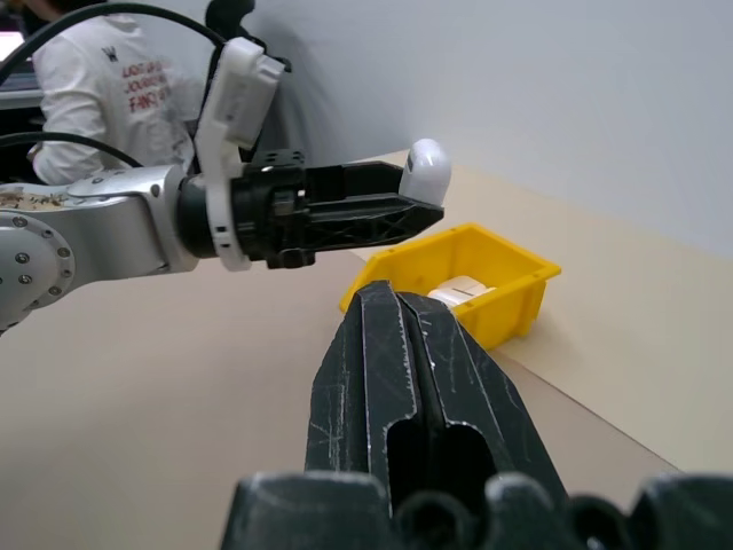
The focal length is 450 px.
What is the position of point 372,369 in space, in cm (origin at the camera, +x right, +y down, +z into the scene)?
(0.2, 1.3, 6.4)

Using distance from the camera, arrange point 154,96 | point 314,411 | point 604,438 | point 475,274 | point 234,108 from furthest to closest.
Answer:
point 154,96
point 475,274
point 604,438
point 234,108
point 314,411

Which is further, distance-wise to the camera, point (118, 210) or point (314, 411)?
point (118, 210)

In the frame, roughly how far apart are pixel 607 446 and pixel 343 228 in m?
0.267

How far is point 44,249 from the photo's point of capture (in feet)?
0.727

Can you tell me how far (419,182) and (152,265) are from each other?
151 millimetres

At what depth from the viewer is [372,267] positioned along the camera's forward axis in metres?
0.418

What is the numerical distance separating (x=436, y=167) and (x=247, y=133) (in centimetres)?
9.8

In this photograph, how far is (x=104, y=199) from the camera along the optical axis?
226mm

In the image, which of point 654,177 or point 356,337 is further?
point 654,177

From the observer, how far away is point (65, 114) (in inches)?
36.66

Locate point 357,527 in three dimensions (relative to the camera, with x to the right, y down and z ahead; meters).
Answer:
(0.000, 0.024, 0.043)

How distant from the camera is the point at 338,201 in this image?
245 mm

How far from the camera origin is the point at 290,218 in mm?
238

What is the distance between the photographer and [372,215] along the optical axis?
23.6 centimetres

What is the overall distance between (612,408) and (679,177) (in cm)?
38.9

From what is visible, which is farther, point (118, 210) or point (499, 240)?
point (499, 240)

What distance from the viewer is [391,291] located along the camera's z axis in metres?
0.085

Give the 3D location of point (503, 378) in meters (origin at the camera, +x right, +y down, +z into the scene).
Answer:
(0.021, 0.016, 0.067)

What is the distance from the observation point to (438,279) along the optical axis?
46.2cm

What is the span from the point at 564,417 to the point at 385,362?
346mm

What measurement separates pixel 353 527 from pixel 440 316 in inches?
1.59

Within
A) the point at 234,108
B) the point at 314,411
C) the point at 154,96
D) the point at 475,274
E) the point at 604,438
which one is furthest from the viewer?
the point at 154,96
